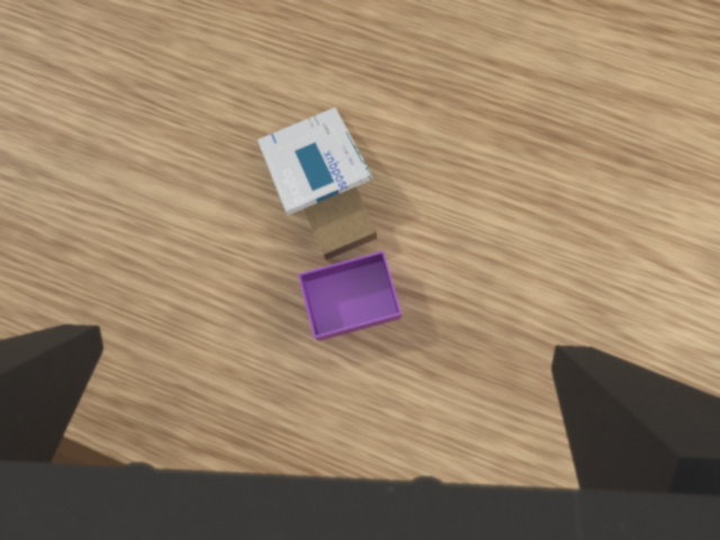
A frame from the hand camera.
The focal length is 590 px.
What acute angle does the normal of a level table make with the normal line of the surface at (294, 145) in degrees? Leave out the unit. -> 22
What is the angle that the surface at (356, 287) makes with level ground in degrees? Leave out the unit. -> 0
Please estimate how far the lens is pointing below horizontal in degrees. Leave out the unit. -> 78
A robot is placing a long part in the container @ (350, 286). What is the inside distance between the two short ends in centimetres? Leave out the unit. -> 6
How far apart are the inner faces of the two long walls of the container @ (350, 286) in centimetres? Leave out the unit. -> 5
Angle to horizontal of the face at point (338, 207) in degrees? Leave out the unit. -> 0
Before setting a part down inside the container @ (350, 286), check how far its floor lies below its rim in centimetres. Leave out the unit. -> 3
